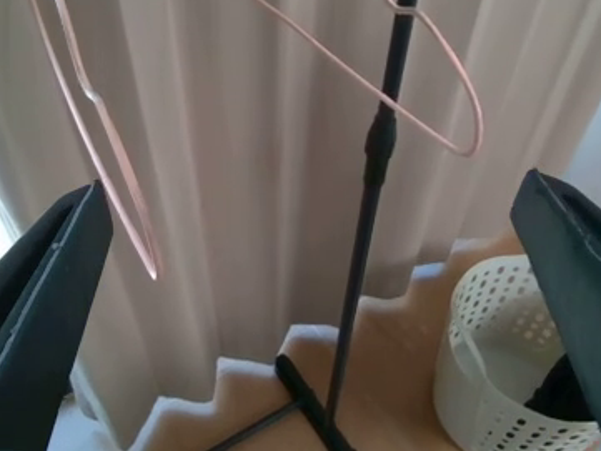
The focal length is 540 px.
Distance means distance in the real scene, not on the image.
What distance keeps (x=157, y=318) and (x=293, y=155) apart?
0.386 metres

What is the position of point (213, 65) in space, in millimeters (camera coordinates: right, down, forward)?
(-117, -215, 722)

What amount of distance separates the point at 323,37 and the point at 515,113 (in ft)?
2.124

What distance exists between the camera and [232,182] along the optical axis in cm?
88.6

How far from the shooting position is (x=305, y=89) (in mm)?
854

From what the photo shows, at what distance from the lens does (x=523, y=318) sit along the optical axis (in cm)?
132.9

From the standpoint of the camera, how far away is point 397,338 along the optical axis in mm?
1424

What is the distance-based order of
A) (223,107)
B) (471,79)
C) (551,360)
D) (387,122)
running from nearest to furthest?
(387,122) → (223,107) → (471,79) → (551,360)

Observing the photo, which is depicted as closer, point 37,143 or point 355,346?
point 37,143

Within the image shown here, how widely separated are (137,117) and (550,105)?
104.3 cm

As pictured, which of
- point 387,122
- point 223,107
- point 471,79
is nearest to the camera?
point 387,122

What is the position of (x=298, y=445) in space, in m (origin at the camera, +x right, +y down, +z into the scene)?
(-0.006, 0.484, 1.207)

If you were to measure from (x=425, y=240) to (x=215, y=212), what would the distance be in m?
0.690

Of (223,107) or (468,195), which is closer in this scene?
(223,107)

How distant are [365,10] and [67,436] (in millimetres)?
1061

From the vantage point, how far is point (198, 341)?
1.055 metres

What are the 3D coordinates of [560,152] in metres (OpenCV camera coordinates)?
(0.706, -0.201, 1.515)

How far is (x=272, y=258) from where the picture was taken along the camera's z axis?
3.419ft

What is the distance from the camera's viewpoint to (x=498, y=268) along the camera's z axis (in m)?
1.220

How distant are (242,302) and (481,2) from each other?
71.5 cm

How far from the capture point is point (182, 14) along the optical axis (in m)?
0.658

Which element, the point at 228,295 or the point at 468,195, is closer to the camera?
the point at 228,295

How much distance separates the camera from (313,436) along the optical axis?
122.5cm
